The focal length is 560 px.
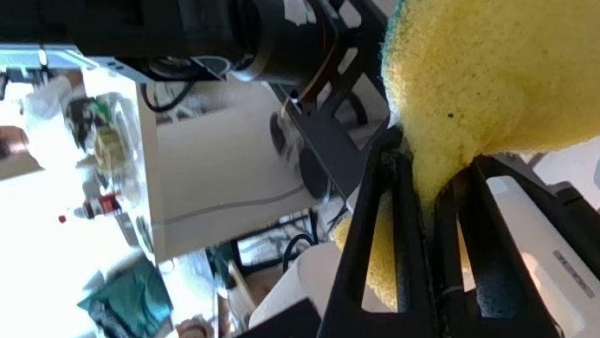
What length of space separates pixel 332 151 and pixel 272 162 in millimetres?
1356

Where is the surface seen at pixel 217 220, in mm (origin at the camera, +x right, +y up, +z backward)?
(-251, -160, -1777)

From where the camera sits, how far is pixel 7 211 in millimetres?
3632

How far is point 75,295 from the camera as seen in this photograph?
4319 mm

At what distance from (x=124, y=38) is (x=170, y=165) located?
4.342 ft

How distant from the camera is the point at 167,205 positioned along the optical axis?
1.685m

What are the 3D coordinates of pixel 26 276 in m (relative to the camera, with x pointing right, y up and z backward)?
(-1.821, -0.718, -3.974)

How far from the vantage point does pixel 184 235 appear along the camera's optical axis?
175.5cm

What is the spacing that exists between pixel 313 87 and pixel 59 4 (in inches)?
9.51

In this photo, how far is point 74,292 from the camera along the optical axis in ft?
14.064

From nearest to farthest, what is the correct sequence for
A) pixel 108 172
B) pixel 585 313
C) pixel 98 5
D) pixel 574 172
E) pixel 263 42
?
pixel 585 313, pixel 98 5, pixel 263 42, pixel 574 172, pixel 108 172

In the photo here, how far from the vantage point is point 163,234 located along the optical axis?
1699mm

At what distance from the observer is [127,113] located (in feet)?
4.804

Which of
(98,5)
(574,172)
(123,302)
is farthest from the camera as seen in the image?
(123,302)

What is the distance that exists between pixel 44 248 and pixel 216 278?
231.3cm

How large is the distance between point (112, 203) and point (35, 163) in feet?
7.368

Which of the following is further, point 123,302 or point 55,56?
point 123,302

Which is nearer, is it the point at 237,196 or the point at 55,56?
the point at 55,56

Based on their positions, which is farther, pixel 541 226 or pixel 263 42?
pixel 263 42

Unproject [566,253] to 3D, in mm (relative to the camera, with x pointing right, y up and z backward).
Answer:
(197, -63, -394)

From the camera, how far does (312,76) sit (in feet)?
1.812

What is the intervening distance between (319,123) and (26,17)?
0.278m

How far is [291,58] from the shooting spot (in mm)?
524
